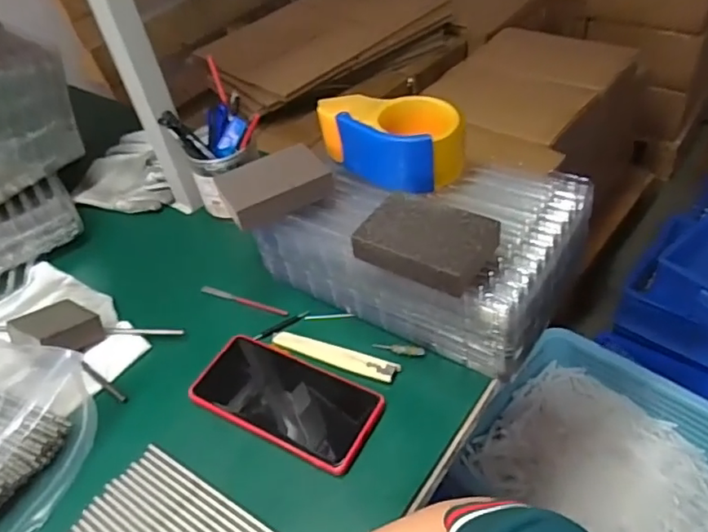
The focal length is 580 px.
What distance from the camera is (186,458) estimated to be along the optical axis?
0.52 m

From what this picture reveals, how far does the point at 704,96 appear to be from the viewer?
158.1 centimetres

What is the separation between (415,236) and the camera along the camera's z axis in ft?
1.50

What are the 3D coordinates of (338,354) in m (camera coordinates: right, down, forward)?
(-0.014, 0.081, 0.533)

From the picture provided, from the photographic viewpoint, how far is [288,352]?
1.783 ft

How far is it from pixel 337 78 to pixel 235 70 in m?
0.19

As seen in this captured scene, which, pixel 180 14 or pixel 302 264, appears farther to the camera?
pixel 180 14

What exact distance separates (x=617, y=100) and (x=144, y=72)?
88.4 cm

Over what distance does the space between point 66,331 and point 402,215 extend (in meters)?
0.33

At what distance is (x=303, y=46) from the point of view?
112.3 cm

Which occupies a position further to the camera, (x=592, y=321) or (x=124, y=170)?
(x=592, y=321)

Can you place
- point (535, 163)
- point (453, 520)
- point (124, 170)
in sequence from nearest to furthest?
point (453, 520)
point (124, 170)
point (535, 163)

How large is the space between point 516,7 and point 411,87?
0.34 metres

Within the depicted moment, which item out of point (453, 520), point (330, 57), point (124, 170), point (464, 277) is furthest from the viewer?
point (330, 57)

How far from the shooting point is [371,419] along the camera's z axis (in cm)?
48.4

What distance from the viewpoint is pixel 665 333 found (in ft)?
3.97

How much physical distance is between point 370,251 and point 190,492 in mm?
240

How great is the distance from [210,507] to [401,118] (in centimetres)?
36.6

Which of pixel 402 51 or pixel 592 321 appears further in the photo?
pixel 592 321

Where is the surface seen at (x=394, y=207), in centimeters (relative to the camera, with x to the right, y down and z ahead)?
(3.4, -4.9, 48.4)

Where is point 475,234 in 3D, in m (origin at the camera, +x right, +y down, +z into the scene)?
(0.093, -0.024, 0.448)

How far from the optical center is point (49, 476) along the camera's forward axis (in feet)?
1.60

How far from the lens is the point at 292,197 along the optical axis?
0.54 meters
